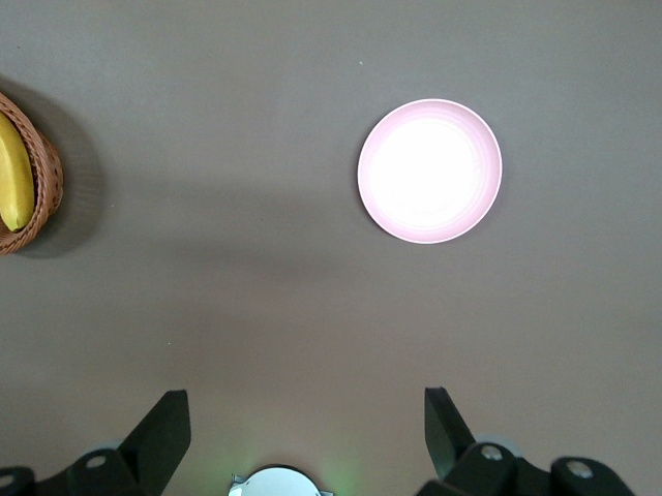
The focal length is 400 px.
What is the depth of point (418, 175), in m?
0.569
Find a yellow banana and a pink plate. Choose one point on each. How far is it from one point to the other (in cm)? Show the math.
Yellow banana: pixel (17, 185), depth ~ 55.2 cm
Pink plate: pixel (430, 155), depth ~ 56.2 cm
Gap in the image plane ~ 57.9 cm
Depth gap = 56.2 - 55.2 = 1.0 cm
Straight-line distance = sqrt(gap in the image plane**2 + depth gap**2) = sqrt(57.9**2 + 1.0**2) = 57.9 cm
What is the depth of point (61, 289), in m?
0.651
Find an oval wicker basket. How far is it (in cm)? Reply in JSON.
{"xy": [44, 160], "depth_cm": 54.8}
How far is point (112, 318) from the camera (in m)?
0.659
